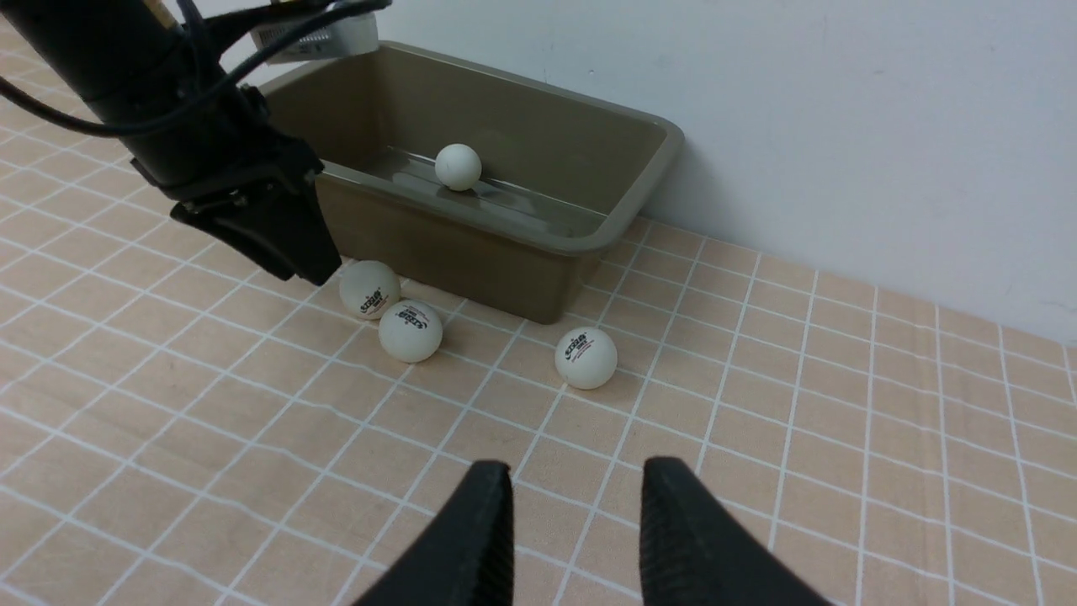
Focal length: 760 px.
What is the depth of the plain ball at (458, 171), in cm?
64.4
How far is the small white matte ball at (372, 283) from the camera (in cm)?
50.2
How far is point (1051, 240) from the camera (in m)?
0.569
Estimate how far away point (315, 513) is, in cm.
40.0
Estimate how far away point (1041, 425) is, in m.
0.525
